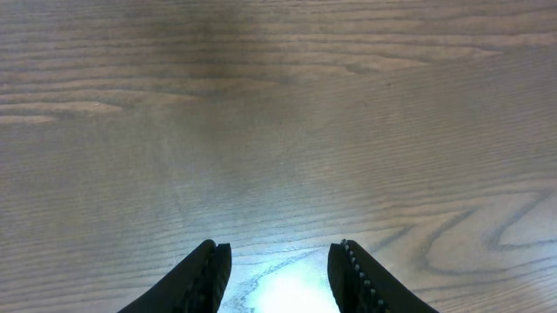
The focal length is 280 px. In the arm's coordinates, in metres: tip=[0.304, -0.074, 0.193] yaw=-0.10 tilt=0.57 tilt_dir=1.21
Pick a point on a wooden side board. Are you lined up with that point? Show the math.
Wooden side board: pixel (397, 160)
Spot straight below the gripper: (248, 206)
Offset right in the image ~ 0.168 m
Offset up in the image ~ 0.051 m
Image right, in the arm's axes = (cos(yaw), sin(yaw)) = (cos(-0.10), sin(-0.10)) = (0.995, -0.100)
Image up, in the arm's axes = (-sin(yaw), cos(yaw)) = (0.100, 0.995)
Move = offset right * image right + offset up * image up = 0.168 * (0.995, -0.100) + 0.051 * (0.100, 0.995) = (0.172, 0.034) m
Target = tip + move = (0.304, -0.074) + (0.172, 0.034) = (0.476, -0.040) m
Length of the move = sqrt(0.172**2 + 0.034**2) = 0.175 m
Lined up (within 0.02 m)? 0.175 >= 0.02, so no
